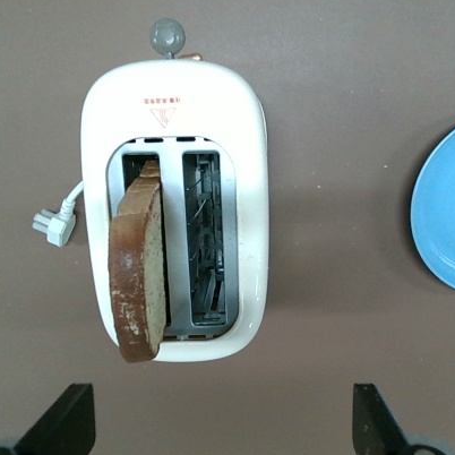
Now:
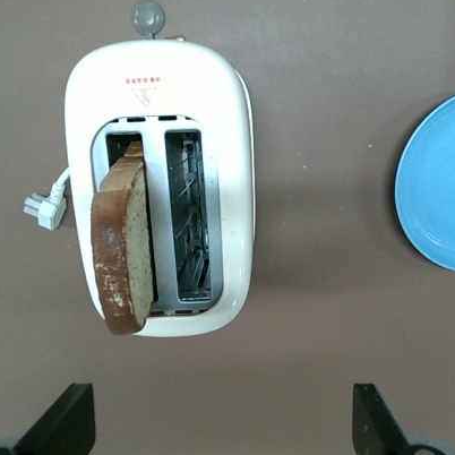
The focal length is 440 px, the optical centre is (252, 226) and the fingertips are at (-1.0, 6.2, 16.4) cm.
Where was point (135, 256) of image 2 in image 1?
[151, 281]
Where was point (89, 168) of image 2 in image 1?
[105, 188]
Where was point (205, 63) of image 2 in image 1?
[225, 85]
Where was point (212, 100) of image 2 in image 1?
[231, 121]
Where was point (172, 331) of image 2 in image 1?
[185, 356]
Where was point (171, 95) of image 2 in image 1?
[190, 116]
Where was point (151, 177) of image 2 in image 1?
[167, 198]
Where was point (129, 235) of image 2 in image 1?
[146, 261]
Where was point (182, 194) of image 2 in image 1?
[197, 214]
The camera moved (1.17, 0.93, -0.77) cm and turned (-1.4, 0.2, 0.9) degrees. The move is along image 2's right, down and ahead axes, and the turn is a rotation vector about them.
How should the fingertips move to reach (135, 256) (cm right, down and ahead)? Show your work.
Same point in image 1: (151, 281)
Lens distortion: small
With the camera's turn undone = (151, 281) rotated by (1.4, -0.2, -0.9) degrees = (150, 272)
Shift in y = 272 - 256 = 16 px
Pixels from centre = 272 - 226 = 46 px
Depth = (focal length * move down - pixels from centre * move ahead) / shift = (440 * 0.93 - 46 * (-0.77)) / 16 = (409.2 - (-35.42)) / 16 = 444.62 / 16 = 27.8 cm
Right of the camera = (x - centre x) * depth / focal length = (135 - 252) * 27.8 / 440 = -7.4 cm
Down from the camera = (y - centre y) * depth / focal length = (256 - 226) * 27.8 / 440 = 1.9 cm
From the fingertips = (right, down, depth) - fingertips = (-7.4, 1.9, 27.8) - (-1.0, 6.2, 16.4) = (-6.4, -4.3, 11.4) cm
Would the fingertips close on that exact spot? no
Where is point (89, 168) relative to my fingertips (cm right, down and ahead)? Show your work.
Same point in image 1: (105, 188)
Lens distortion: small
With the camera's turn undone = (105, 188) rotated by (1.4, -0.2, -0.9) degrees = (102, 179)
Shift in x = 102 - 89 = 13 px
Pixels from centre = 102 - 252 = -150 px
Depth = (focal length * move right - pixels from centre * move ahead) / shift = (440 * 1.17 - (-150) * (-0.77)) / 13 = (514.8 - 115.5) / 13 = 399.3 / 13 = 30.7 cm
Right of the camera = (x - centre x) * depth / focal length = (89 - 252) * 30.7 / 440 = -11.4 cm
Down from the camera = (y - centre y) * depth / focal length = (168 - 226) * 30.7 / 440 = -4.0 cm
From the fingertips = (right, down, depth) - fingertips = (-11.4, -4.0, 30.7) - (-1.0, 6.2, 16.4) = (-10.4, -10.2, 14.3) cm
Would the fingertips close on that exact spot? no
